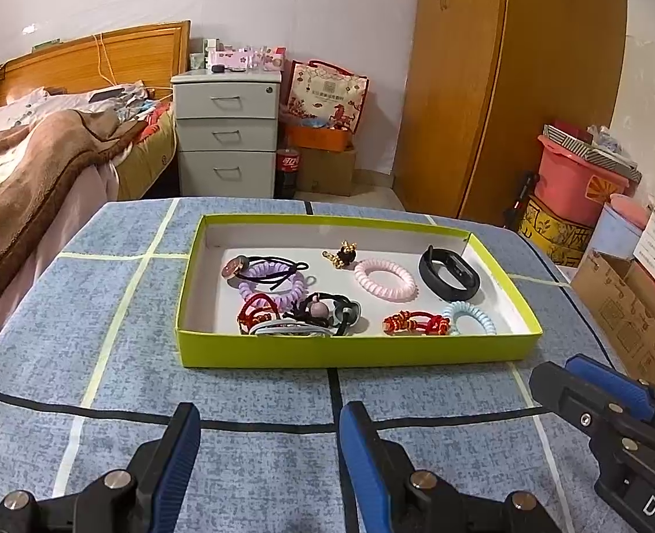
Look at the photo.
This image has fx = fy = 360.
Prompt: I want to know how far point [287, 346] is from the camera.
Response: 204mm

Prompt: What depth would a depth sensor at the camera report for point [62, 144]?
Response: 592mm

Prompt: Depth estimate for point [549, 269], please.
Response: 403mm

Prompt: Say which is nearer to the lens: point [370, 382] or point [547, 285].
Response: point [370, 382]

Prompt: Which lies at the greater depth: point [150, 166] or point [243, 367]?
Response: point [150, 166]

